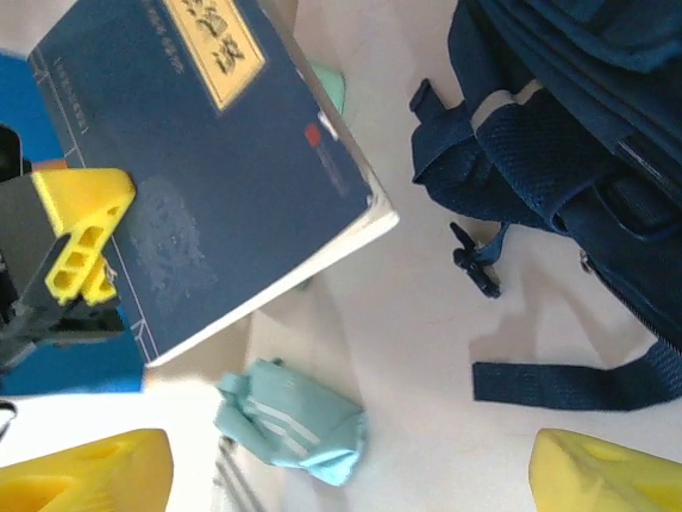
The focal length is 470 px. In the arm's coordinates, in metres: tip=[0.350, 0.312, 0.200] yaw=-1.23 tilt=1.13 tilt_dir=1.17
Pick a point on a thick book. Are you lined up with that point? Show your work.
Thick book: at (198, 95)
Where the gripper would land, going straight down: right of the picture
Gap right in the picture: about -0.107 m
Gap up in the picture: about 0.133 m
Picture right, in the arm's axes = (cos(yaw), sin(yaw)) = (cos(-1.23), sin(-1.23)) = (0.334, -0.942)
Picture up, in the arm's axes = (-sin(yaw), cos(yaw)) = (0.942, 0.334)
Move = gap right * picture right + gap up * picture up = -0.107 * (0.334, -0.942) + 0.133 * (0.942, 0.334) = (0.090, 0.145) m
Target = tip + move = (0.350, 0.312) + (0.090, 0.145) = (0.440, 0.457) m
Distance to move = sqrt(0.090^2 + 0.145^2) = 0.171 m
Lined up (within 0.02 m)? 0.171 >= 0.02, so no
